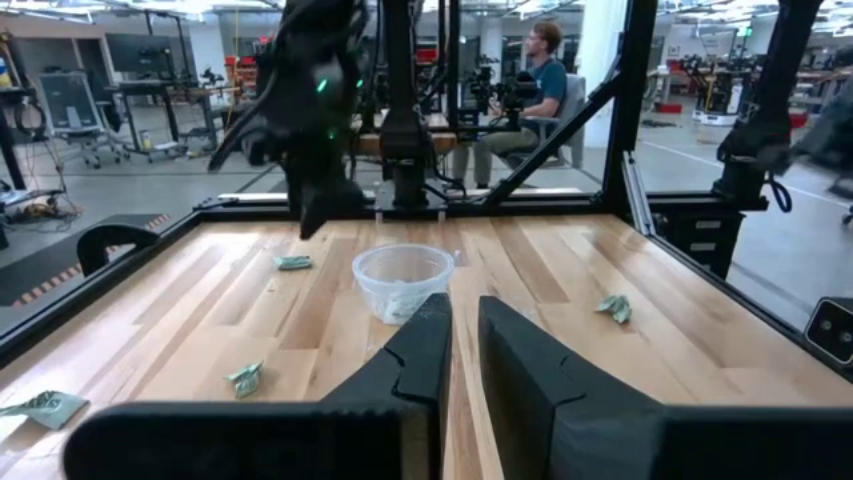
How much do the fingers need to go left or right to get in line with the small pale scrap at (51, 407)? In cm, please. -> left 29.9
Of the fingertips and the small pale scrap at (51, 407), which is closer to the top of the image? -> the fingertips
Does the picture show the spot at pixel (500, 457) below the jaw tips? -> yes
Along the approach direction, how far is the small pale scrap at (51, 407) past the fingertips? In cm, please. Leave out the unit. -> 16.6
